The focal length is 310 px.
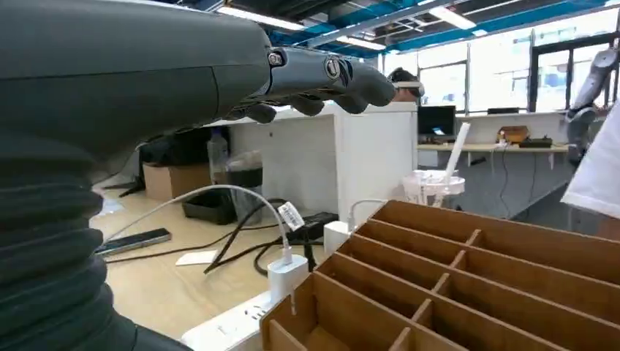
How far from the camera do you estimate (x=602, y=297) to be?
17.1cm

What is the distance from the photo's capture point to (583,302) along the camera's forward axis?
0.177 meters

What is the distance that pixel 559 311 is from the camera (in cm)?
16.8

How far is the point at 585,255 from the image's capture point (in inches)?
7.65

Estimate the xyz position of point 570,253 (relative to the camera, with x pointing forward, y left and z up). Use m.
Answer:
(0.200, -0.165, -0.049)

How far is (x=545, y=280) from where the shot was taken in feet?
0.623

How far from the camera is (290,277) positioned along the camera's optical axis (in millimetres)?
316

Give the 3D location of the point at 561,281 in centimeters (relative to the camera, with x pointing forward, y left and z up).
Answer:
(18.4, -14.6, -6.2)

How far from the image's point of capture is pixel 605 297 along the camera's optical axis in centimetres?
17.0

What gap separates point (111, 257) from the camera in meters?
0.557

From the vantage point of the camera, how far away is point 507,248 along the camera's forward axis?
0.228 metres

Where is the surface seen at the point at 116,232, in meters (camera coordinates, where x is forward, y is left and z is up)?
(0.688, 0.440, -0.123)
